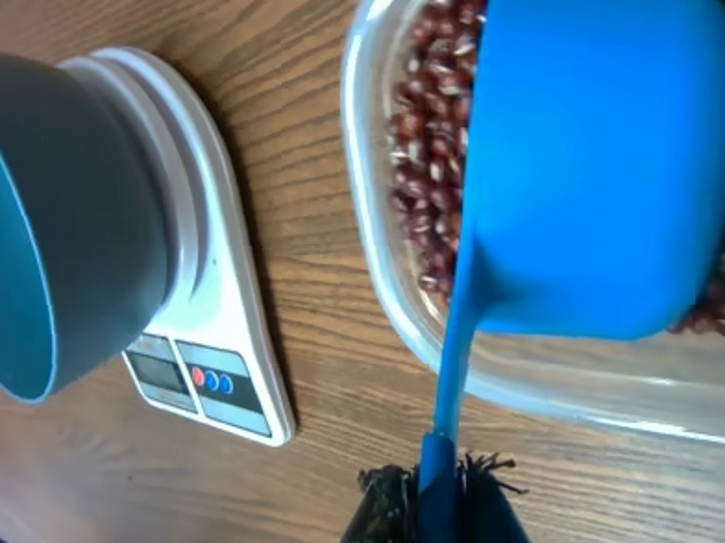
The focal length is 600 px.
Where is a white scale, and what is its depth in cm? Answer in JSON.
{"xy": [202, 364], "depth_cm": 34.5}
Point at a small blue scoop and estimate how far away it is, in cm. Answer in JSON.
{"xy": [609, 87], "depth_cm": 11.1}
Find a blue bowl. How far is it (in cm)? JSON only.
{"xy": [17, 161], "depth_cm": 21.7}
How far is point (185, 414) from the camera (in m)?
0.388
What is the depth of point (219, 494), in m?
0.423
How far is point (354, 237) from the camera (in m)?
0.274
